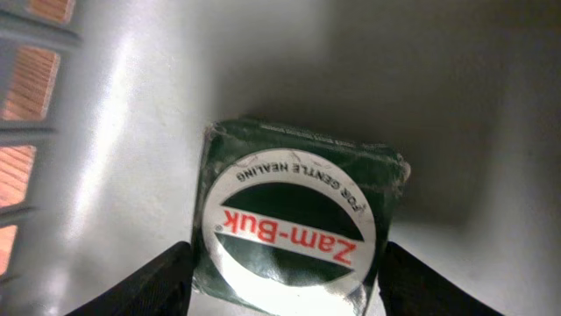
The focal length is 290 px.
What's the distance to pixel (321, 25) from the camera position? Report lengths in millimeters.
101 mm.
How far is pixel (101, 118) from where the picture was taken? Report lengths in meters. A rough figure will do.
0.11 m from the camera.
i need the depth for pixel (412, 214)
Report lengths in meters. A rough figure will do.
Around 0.11 m.
